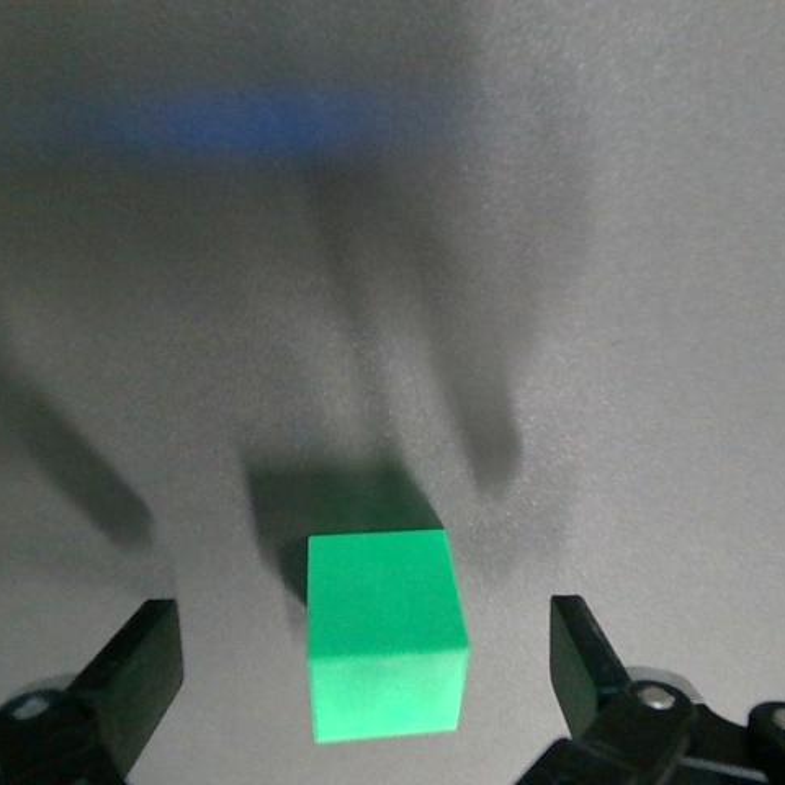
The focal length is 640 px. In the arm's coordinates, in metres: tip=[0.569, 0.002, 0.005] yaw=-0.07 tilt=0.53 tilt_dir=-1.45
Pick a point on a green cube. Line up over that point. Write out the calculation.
Green cube: pixel (383, 635)
Going straight down, the gripper lands at: (367, 639)
Gap right in the image ≈ 0.003 m
Gap up in the image ≈ 0.025 m
Image right, in the arm's axes = (cos(yaw), sin(yaw)) = (cos(-0.07), sin(-0.07)) = (0.998, -0.070)
Image up, in the arm's axes = (-sin(yaw), cos(yaw)) = (0.070, 0.998)
Move = gap right × image right + gap up × image up = 0.003 × (0.998, -0.070) + 0.025 × (0.070, 0.998) = (0.005, 0.025) m
Goal = tip + move = (0.569, 0.002) + (0.005, 0.025) = (0.574, 0.027) m
Length of the move = √(0.005² + 0.025²) = 0.025 m
Lined up to begin with (within 0.02 m)? 0.025 ≥ 0.02, so no
